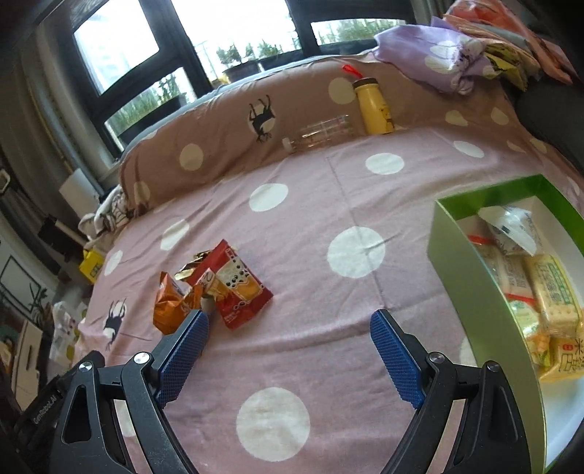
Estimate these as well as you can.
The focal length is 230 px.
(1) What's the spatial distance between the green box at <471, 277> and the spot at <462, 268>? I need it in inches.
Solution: 0.5in
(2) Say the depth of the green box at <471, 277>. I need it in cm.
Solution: 12.7cm
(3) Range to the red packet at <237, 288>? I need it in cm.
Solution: 22.0cm
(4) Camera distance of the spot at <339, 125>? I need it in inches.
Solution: 16.8in
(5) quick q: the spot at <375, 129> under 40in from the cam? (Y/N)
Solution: Y
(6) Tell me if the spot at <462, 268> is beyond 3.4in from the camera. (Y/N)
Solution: Y
